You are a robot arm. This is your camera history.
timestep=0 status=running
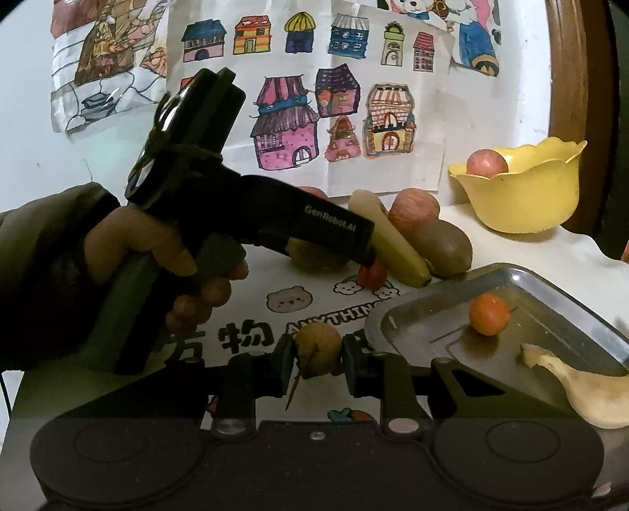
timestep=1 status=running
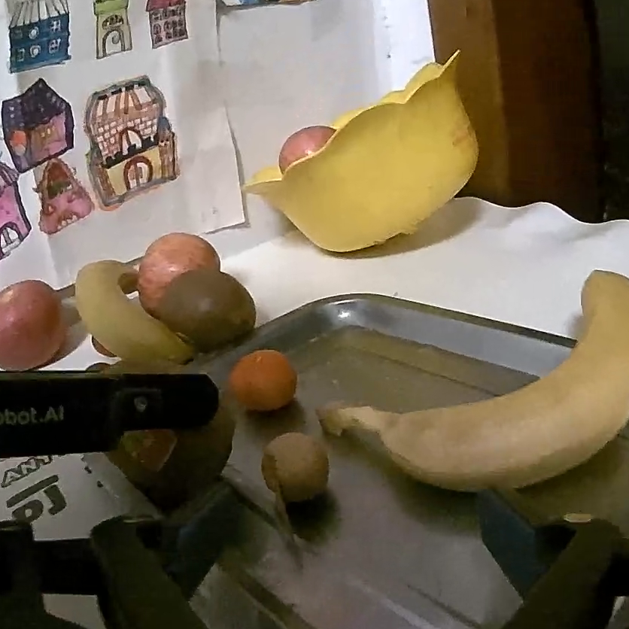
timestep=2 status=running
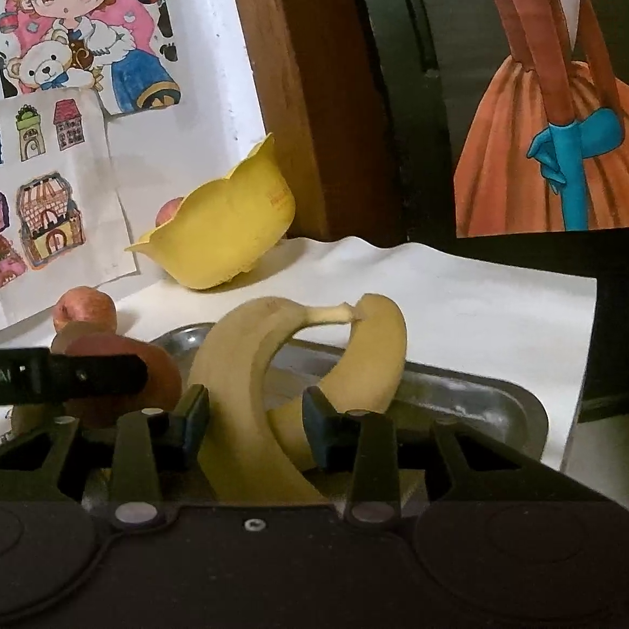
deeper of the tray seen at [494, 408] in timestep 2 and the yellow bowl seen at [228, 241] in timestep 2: the yellow bowl
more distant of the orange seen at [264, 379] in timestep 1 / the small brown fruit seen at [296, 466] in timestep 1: the orange
